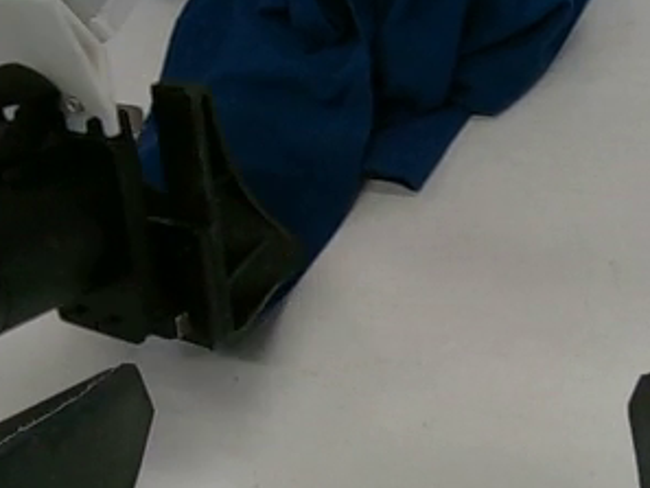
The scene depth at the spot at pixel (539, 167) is 38.5 centimeters.
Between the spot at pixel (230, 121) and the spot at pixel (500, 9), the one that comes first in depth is the spot at pixel (500, 9).
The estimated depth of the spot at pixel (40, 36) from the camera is 28.8 centimeters.
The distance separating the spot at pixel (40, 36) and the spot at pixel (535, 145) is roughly 21.5 centimeters.
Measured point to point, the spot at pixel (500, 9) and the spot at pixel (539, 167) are 7.3 centimeters apart.
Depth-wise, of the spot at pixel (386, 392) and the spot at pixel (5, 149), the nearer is the spot at pixel (5, 149).
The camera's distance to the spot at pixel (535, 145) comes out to 39.3 centimeters.
